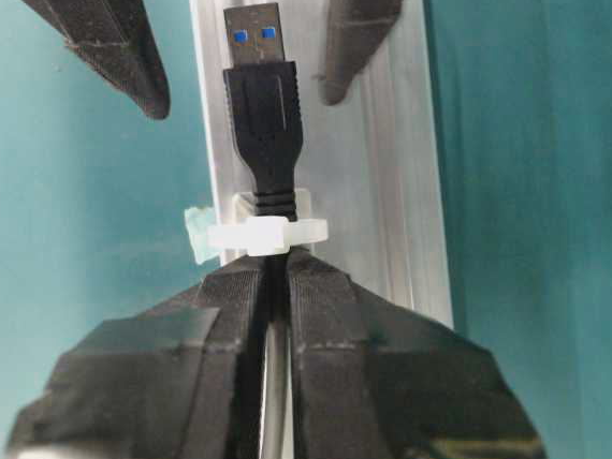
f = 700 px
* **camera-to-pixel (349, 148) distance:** 19 centimeters
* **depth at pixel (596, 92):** 21 centimeters
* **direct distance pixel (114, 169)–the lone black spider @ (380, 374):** Not found
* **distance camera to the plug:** 15 centimeters
